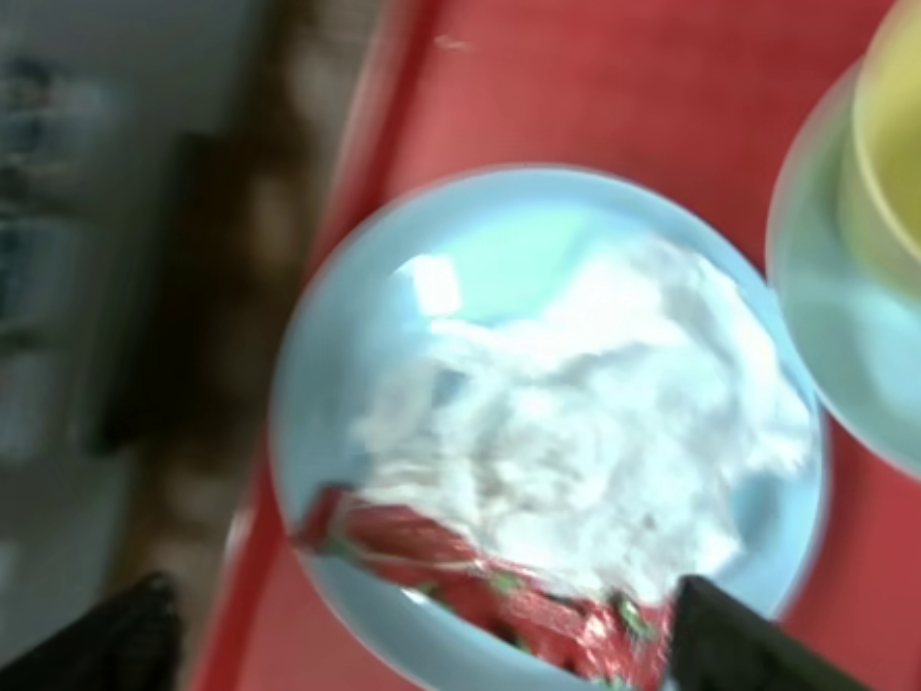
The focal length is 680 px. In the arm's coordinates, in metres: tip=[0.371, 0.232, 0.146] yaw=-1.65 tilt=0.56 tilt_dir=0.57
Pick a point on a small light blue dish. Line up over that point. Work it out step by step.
Small light blue dish: pixel (469, 250)
Where the gripper would land: (583, 463)
Offset right in the image ≈ -0.041 m
Offset up in the image ≈ 0.077 m
Image right, in the arm's axes = (cos(yaw), sin(yaw)) = (cos(-1.65), sin(-1.65)) = (-0.079, -0.997)
Image up, in the arm's axes = (-sin(yaw), cos(yaw)) = (0.997, -0.079)
Move = offset right × image right + offset up × image up = -0.041 × (-0.079, -0.997) + 0.077 × (0.997, -0.079) = (0.080, 0.035) m
New position = tip + move = (0.371, 0.232) + (0.080, 0.035) = (0.451, 0.267) m
Length of the move = √(0.080² + 0.035²) = 0.087 m
Lined up before moving (within 0.02 m)? 0.087 ≥ 0.02, so no
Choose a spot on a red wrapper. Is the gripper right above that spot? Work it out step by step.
Red wrapper: pixel (594, 638)
Where the gripper would land: (583, 463)
Offset right in the image ≈ 0.005 m
Offset up in the image ≈ -0.059 m
Image right, in the arm's axes = (cos(yaw), sin(yaw)) = (cos(-1.65), sin(-1.65)) = (-0.079, -0.997)
Image up, in the arm's axes = (-sin(yaw), cos(yaw)) = (0.997, -0.079)
Move = offset right × image right + offset up × image up = 0.005 × (-0.079, -0.997) + (-0.059) × (0.997, -0.079) = (-0.059, 0.000) m
New position = tip + move = (0.371, 0.232) + (-0.059, 0.000) = (0.312, 0.232) m
Length of the move = √((-0.059)² + 0.000²) = 0.059 m
Lined up (within 0.02 m)? 0.059 ≥ 0.02, so no
